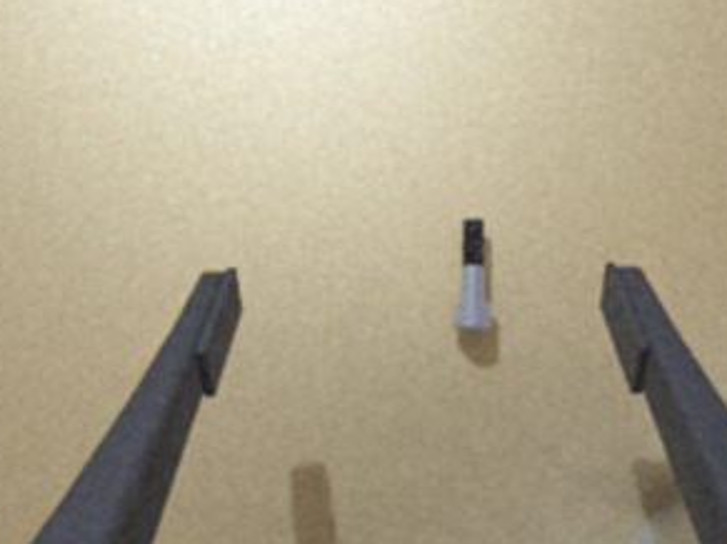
From this vantage point, how far off is the bolt at (473,280) (cm)? Leave out the unit.
=> 16.9
Along the viewing direction, how far away is the point at (478,283) (cm)? Leave out the unit.
=> 16.9
depth from camera for the point at (578,235)
Use cm. Leave out the unit.
=> 17.5
Estimate depth: the point at (510,373). Use cm. Leave out the unit.
=> 17.3
What distance is the point at (518,248) from the camera at (cm)? Leave out the unit.
=> 17.6
What is the distance between the camera and the point at (643,138) (cm)? Leave out the unit.
=> 17.6
